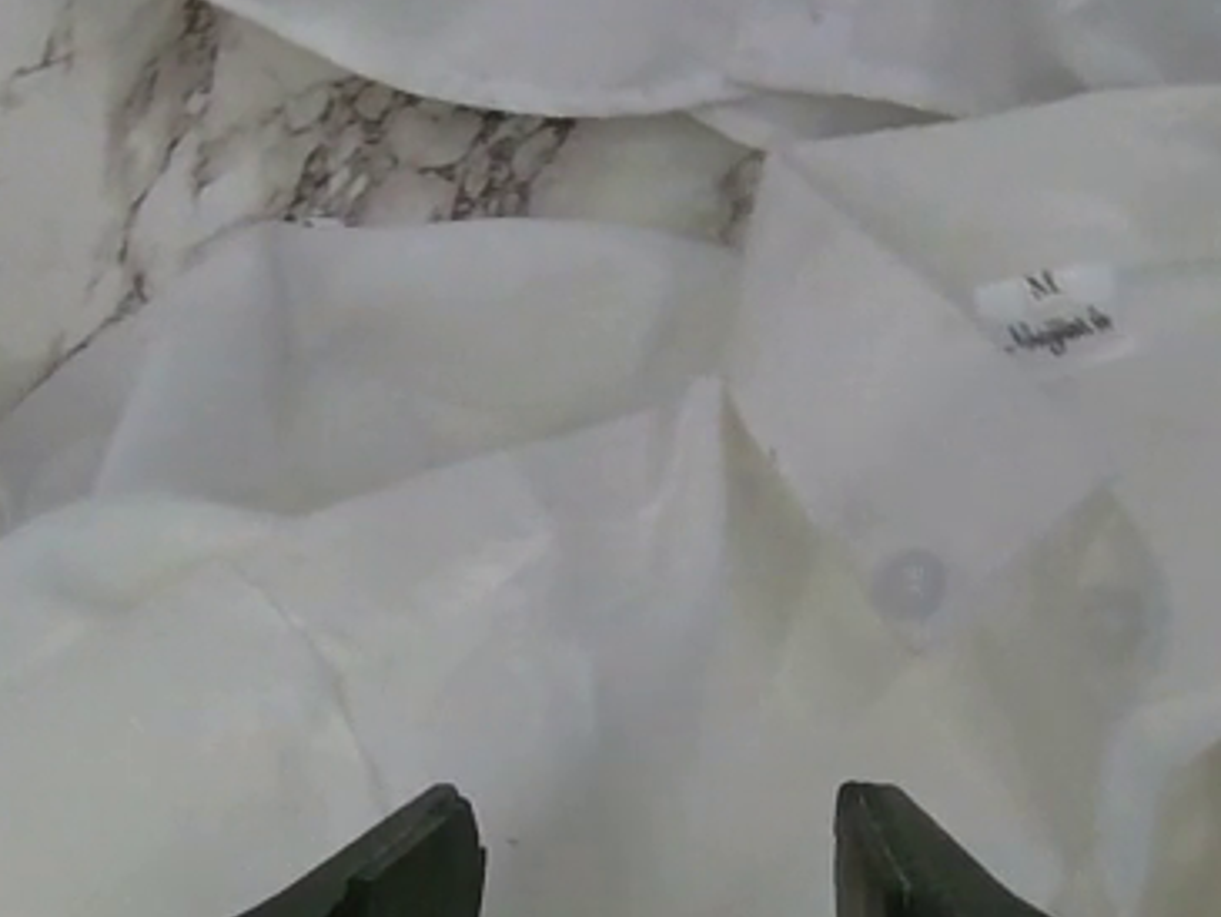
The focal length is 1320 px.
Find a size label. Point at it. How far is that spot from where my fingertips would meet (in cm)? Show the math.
Where the fingertips would meet: at (654, 810), depth ≈ 14.9 cm
Size label: at (1058, 312), depth ≈ 28.5 cm
Forward = object depth − fingertip depth = 28.5 − 14.9 = 13.6 cm
Right of the fingertips ≈ 8.1 cm
Down from the fingertips ≈ -9.1 cm
Total distance = √(forward² + right² + down²) = √(13.6² + 8.1² + (-9.1)²) = 18.3 cm
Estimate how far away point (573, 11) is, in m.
0.305
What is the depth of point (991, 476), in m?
0.209
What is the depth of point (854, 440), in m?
0.222
